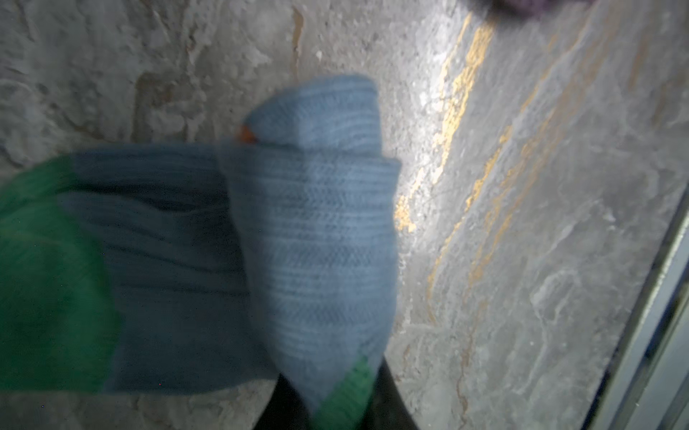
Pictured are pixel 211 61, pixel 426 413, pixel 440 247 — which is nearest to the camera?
pixel 211 61

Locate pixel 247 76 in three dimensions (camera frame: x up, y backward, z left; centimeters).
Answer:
(3.8, -7.8, 3.0)

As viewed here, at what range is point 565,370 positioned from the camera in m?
0.122

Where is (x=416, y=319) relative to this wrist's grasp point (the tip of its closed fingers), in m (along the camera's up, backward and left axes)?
(0.002, -0.015, -0.036)

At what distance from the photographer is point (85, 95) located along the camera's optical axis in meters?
0.078

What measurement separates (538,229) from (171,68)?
145 millimetres

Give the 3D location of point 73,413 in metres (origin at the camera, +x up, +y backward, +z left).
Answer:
(-0.096, -0.117, 0.128)

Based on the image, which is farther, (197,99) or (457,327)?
(457,327)

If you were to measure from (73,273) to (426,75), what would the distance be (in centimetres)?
13.2

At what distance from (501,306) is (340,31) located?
0.407 feet

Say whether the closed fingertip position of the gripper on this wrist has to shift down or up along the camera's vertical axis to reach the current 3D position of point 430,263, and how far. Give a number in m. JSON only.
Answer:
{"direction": "up", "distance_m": 0.027}

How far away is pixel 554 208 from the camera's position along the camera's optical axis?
9.6cm

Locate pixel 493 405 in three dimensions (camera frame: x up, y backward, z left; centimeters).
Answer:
(-10.0, -12.7, -8.1)

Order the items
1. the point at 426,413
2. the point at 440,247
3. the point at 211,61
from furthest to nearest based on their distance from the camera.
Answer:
the point at 426,413
the point at 440,247
the point at 211,61

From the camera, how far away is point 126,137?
0.270 feet

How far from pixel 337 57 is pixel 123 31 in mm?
66

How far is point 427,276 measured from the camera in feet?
0.337

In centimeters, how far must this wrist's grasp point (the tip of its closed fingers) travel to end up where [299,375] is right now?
4.4

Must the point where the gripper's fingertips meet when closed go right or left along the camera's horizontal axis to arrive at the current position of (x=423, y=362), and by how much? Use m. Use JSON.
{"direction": "right", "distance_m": 0.042}

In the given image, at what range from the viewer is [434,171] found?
9.0 cm

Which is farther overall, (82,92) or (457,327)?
(457,327)

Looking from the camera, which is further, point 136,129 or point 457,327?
point 457,327

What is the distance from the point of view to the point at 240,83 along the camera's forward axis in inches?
3.11

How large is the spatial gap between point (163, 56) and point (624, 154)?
0.167 metres

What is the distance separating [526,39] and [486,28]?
0.014 metres

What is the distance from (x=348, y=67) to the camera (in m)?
0.079

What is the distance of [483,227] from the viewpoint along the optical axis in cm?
9.7
